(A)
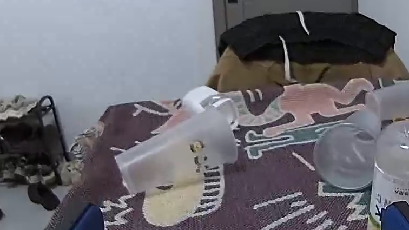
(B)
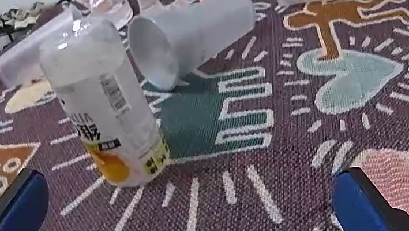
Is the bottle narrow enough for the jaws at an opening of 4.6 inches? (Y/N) Y
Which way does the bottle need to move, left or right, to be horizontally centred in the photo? right
